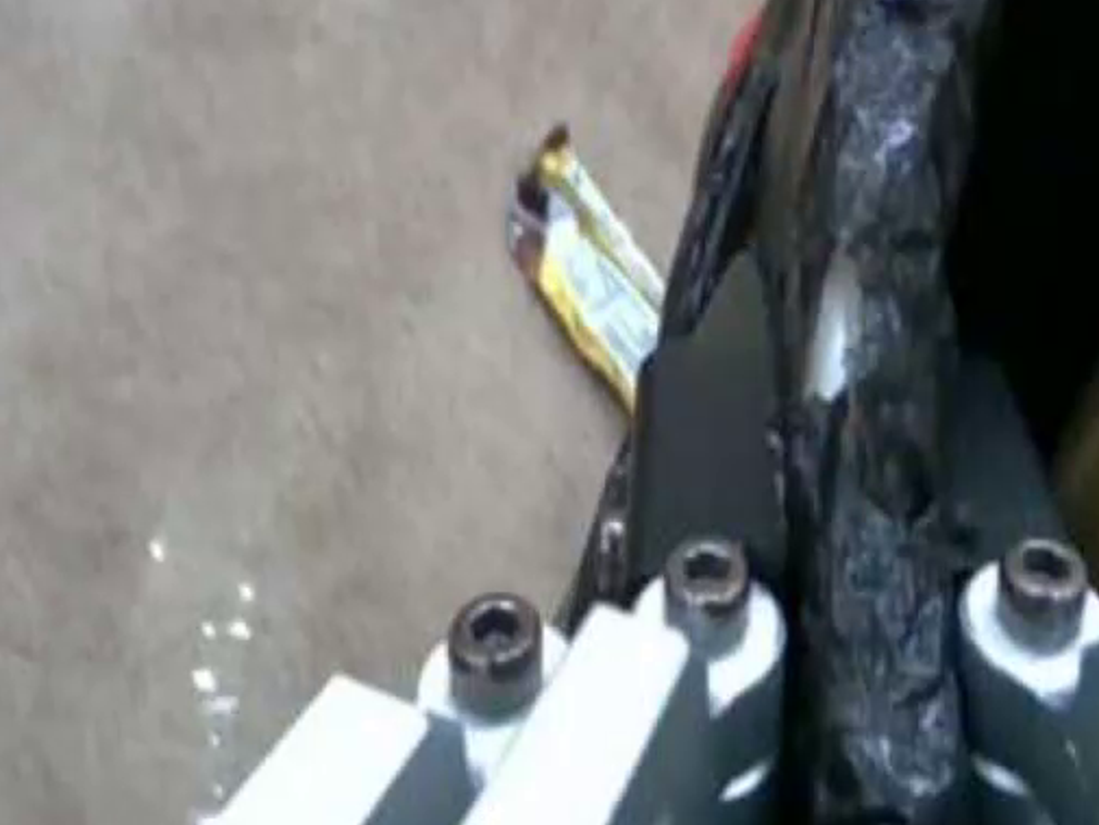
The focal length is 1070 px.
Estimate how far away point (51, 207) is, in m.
0.485
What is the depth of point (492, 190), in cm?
59.0
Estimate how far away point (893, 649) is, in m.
0.093
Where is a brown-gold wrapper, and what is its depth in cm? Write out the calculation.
Location: (593, 266)
Opposite edges: (541, 299), (634, 242)
Size in the image = sqrt((634 - 541)**2 + (299 - 242)**2) = 109 px
Actual size ~ 6.1 cm
Distance from the camera = focal length * actual size / size in the image = 1070 * 6.1 / 109 = 59.9 cm
